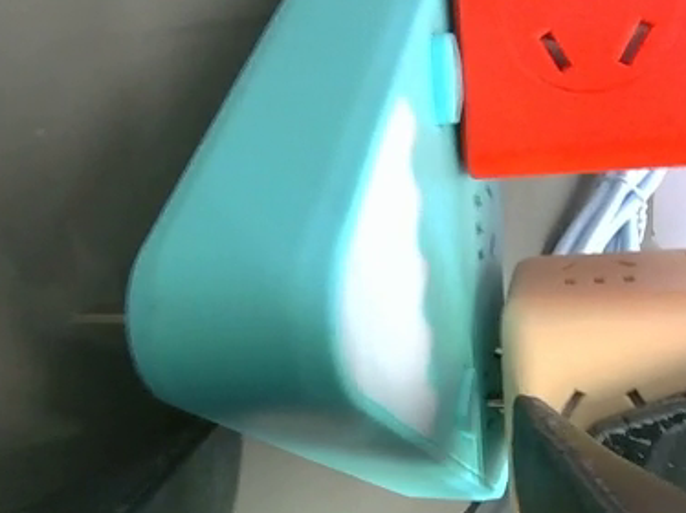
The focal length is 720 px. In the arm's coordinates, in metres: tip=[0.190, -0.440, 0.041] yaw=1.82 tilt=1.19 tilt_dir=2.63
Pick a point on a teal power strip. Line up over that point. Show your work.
Teal power strip: pixel (314, 297)
Where the gripper would land: (371, 414)
Offset right in the picture ≈ -0.051 m
Offset up in the picture ≈ 0.030 m
Picture right, in the arm's axes = (cos(yaw), sin(yaw)) = (cos(1.82), sin(1.82)) = (-0.247, 0.969)
Picture up, in the arm's axes = (-sin(yaw), cos(yaw)) = (-0.969, -0.247)
Move = offset right * picture right + offset up * picture up = -0.051 * (-0.247, 0.969) + 0.030 * (-0.969, -0.247) = (-0.016, -0.057) m
Goal = tip + move = (0.190, -0.440) + (-0.016, -0.057) = (0.174, -0.497) m
Length of the move = sqrt((-0.016)^2 + (-0.057)^2) = 0.059 m
Lined up before the move (within 0.02 m)? 0.059 >= 0.02, so no
